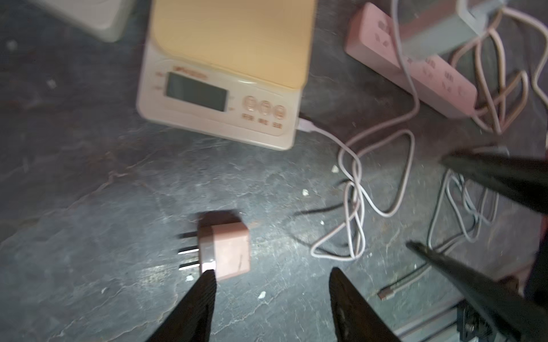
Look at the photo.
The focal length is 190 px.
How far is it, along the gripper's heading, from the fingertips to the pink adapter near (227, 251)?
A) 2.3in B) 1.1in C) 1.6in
A
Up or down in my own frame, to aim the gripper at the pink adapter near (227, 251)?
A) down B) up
A
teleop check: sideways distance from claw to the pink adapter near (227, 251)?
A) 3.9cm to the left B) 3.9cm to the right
A
